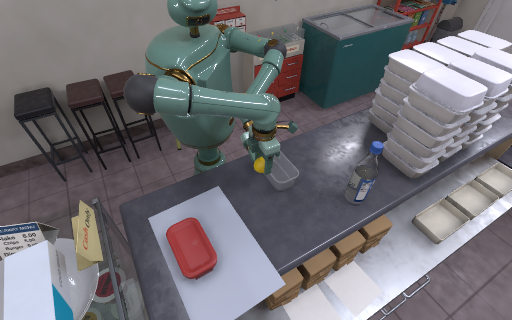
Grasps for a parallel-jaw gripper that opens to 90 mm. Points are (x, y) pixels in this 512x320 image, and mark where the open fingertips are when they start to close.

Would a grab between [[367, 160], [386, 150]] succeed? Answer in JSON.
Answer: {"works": true}

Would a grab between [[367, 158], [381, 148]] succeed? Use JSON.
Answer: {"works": true}

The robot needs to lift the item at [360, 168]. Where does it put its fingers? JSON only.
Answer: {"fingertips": [[362, 150], [384, 159]]}

